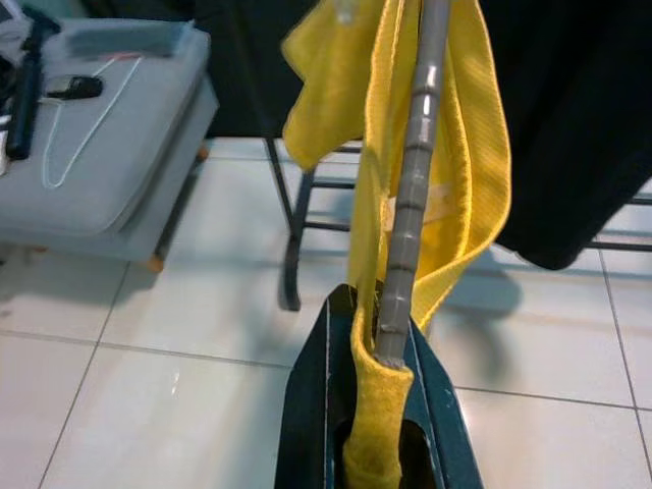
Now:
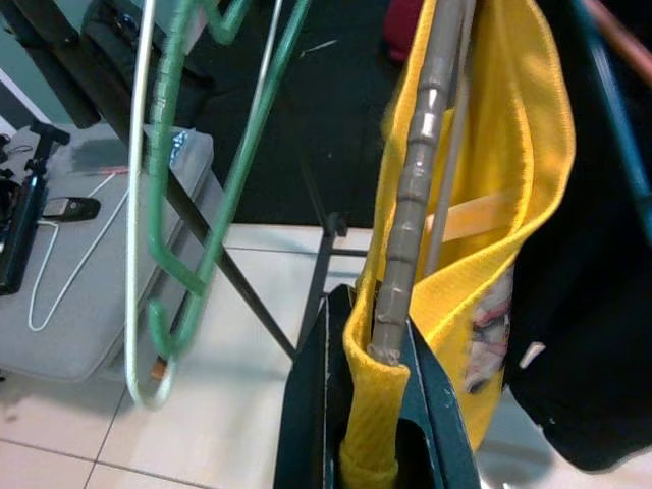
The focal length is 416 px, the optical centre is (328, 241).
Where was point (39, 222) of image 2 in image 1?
[39, 101]
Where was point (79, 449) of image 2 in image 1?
[80, 333]
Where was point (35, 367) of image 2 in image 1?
[54, 220]
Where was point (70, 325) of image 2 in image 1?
[87, 183]
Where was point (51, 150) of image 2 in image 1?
[43, 37]
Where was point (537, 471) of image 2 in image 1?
[503, 318]
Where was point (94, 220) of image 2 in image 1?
[98, 98]
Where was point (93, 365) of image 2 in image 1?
[112, 217]
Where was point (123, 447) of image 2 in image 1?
[126, 328]
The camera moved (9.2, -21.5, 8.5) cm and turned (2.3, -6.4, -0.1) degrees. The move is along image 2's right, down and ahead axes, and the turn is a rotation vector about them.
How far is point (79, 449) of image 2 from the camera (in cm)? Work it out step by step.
Match in image 1: (80, 333)
Lens distortion: small
Without the rotation = (80, 333) rotated by (-2.3, 6.4, 0.1) degrees = (137, 345)
Disparity in y = 345 - 449 = -104 px
Pixels from centre = 345 - 241 = 104 px
Depth = (focal length × move down - pixels from centre × move ahead) / disparity = (416 × (-21.5) - 104 × 8.5) / (-104) = (-8944 - 884) / (-104) = -9828 / (-104) = 94.5 cm
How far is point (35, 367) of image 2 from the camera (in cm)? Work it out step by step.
Match in image 1: (54, 220)
Lens distortion: small
Without the rotation = (54, 220) rotated by (-2.3, 6.4, 0.1) degrees = (117, 237)
Disparity in y = 237 - 367 = -130 px
Pixels from centre = 237 - 241 = -4 px
Depth = (focal length × move down - pixels from centre × move ahead) / disparity = (416 × (-21.5) - (-4) × 8.5) / (-130) = (-8944 - (-34)) / (-130) = -8910 / (-130) = 68.5 cm
